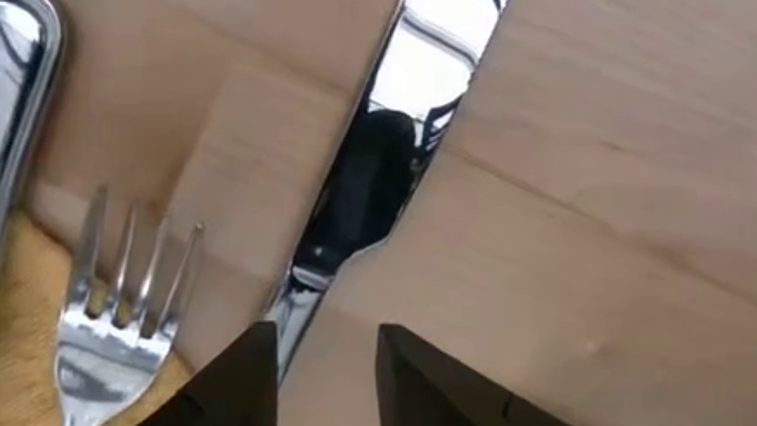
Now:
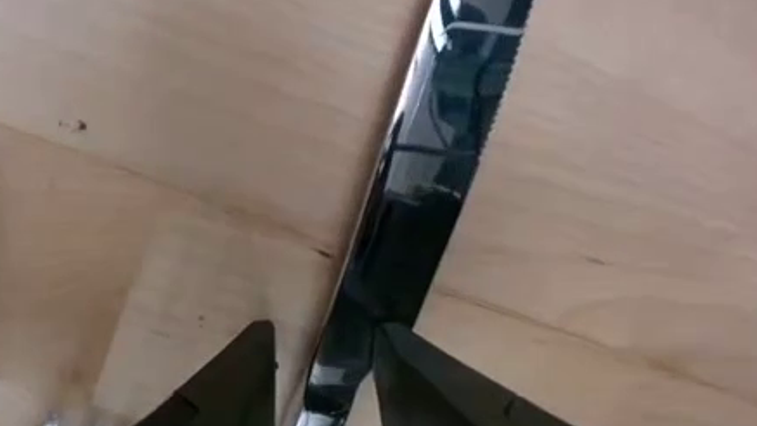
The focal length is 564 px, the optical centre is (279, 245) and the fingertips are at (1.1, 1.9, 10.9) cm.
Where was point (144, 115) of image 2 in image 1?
out of view
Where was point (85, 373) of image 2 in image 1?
[158, 202]
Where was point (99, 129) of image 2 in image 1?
out of view
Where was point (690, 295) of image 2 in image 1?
[703, 189]
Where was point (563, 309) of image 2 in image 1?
[576, 189]
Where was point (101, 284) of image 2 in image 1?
[177, 123]
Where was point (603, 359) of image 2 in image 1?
[609, 241]
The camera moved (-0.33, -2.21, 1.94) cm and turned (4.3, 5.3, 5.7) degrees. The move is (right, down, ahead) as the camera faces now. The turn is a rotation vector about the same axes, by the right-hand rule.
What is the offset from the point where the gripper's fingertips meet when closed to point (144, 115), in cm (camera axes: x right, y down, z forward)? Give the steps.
Match in image 1: out of view, so can't triangulate
Estimated depth ≈ 9.4 cm
Right of the camera = (x - centre x) · depth / focal length = (144 - 279) · 9.4 / 564 = -2.2 cm
Down from the camera = (y - centre y) · depth / focal length = (115 - 245) · 9.4 / 564 = -2.2 cm
From the fingertips = (right, down, depth) - fingertips = (-2.2, -2.2, 9.4) - (1.1, 1.9, 10.9) = (-3.3, -4.1, -1.5) cm
Would closing now pinch that exact spot? no
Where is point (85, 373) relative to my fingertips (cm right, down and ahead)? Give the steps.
Match in image 1: (158, 202)
Lens distortion: small
With the camera's turn undone = (158, 202) rotated by (-4.3, -5.3, -5.7) degrees = (101, 259)
Disparity in y = 259 - 373 = -114 px
Pixels from centre = 259 - 245 = 14 px
Depth = (focal length · move down - pixels from centre · move ahead) / disparity = (564 · (-2.21) - 14 · 1.94) / (-114) = (-1246.44 - 27.16) / (-114) = -1273.6 / (-114) = 11.2 cm
Right of the camera = (x - centre x) · depth / focal length = (85 - 279) · 11.2 / 564 = -3.9 cm
Down from the camera = (y - centre y) · depth / focal length = (373 - 245) · 11.2 / 564 = 2.5 cm
From the fingertips = (right, down, depth) - fingertips = (-3.9, 2.5, 11.2) - (1.1, 1.9, 10.9) = (-5.0, 0.6, 0.3) cm
Would closing now pinch that exact spot? maybe
